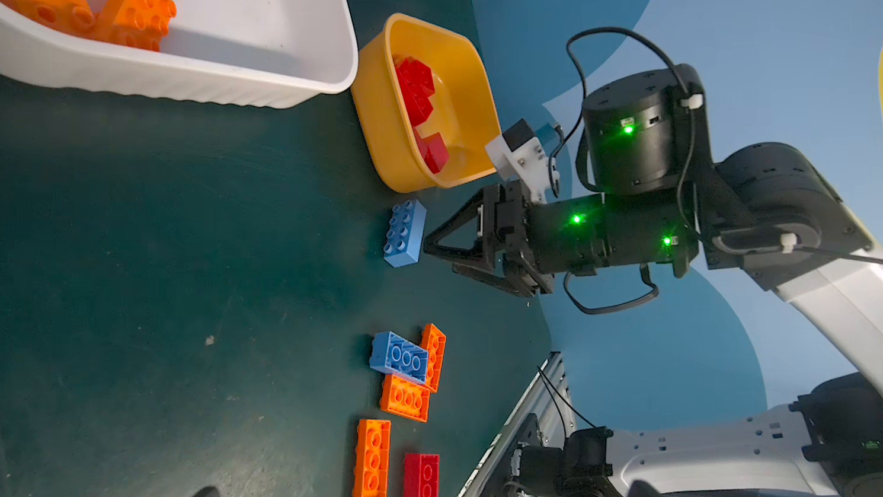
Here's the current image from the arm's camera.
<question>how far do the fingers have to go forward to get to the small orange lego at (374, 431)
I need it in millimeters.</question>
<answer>184 millimeters</answer>
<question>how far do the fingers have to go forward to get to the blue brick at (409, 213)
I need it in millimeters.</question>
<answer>325 millimeters</answer>
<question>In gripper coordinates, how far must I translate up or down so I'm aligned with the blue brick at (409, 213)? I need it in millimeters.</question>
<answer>down: 61 millimeters</answer>
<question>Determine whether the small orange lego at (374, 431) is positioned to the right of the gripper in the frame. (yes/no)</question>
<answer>no</answer>
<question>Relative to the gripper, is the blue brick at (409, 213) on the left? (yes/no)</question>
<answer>yes</answer>
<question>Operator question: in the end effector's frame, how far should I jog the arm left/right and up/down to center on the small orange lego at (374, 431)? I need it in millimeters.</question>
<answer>left: 44 millimeters / down: 196 millimeters</answer>
